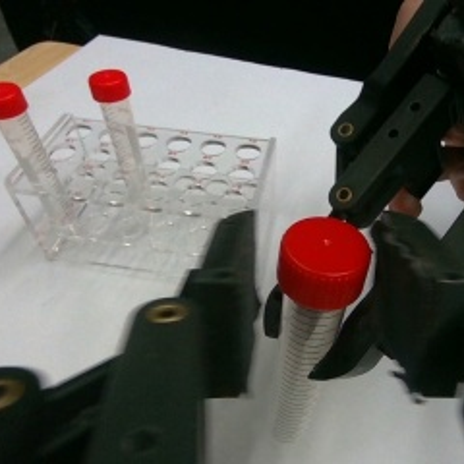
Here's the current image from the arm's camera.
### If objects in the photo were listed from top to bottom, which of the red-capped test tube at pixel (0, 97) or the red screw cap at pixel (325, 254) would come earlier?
the red-capped test tube

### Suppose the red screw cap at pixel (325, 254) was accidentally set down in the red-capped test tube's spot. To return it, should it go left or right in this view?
right

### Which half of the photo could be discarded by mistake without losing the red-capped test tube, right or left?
right

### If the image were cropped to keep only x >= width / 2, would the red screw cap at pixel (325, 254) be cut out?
no

